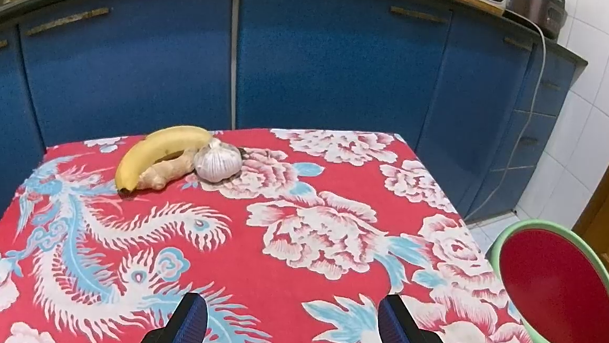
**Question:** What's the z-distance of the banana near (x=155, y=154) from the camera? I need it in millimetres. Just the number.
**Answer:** 366

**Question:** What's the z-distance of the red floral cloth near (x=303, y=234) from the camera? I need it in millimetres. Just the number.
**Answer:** 313

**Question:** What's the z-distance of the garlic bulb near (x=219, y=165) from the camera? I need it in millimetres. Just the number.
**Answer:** 346

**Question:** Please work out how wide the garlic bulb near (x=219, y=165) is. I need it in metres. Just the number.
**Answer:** 0.053

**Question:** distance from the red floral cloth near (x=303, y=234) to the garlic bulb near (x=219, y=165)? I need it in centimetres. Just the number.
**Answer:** 12.1

